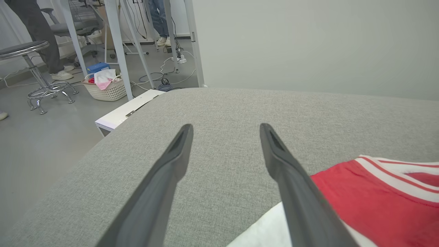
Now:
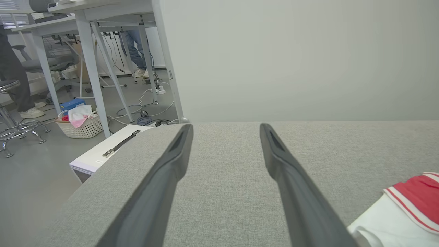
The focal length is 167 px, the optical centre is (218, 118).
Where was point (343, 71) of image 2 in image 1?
[392, 41]
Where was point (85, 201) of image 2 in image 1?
[107, 149]
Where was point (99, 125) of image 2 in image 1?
[123, 89]
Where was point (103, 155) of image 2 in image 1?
[126, 115]
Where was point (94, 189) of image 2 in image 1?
[115, 140]
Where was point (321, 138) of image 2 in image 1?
[360, 109]
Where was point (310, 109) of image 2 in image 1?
[344, 83]
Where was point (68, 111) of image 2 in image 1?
[94, 74]
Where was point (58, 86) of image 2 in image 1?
[85, 51]
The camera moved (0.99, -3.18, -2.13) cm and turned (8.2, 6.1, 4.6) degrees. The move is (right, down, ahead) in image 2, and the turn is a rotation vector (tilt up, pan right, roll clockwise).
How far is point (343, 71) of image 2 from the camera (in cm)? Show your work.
Match in image 1: (392, 41)
Lens distortion: too large to triangulate
Depth by eye ~ 54.8 cm
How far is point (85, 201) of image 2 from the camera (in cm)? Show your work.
Match in image 1: (107, 149)
Lens distortion: too large to triangulate
Depth by eye ~ 27.1 cm
